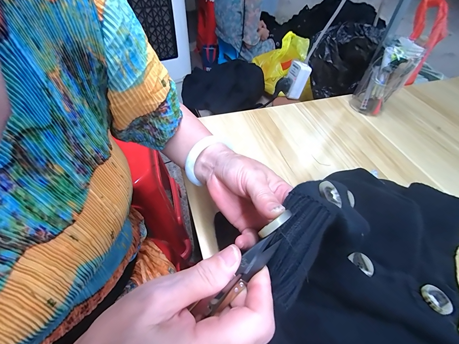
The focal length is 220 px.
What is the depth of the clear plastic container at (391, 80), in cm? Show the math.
Edge pixels: (412, 40), (361, 113)
Actual span: about 20.7 cm
Apparent span = sqrt((412 - 361)^2 + (113 - 40)^2) = 89 px
Distance from the camera = focal length * actual span / apparent span = 220 * 20.7 / 89 = 51.2 cm
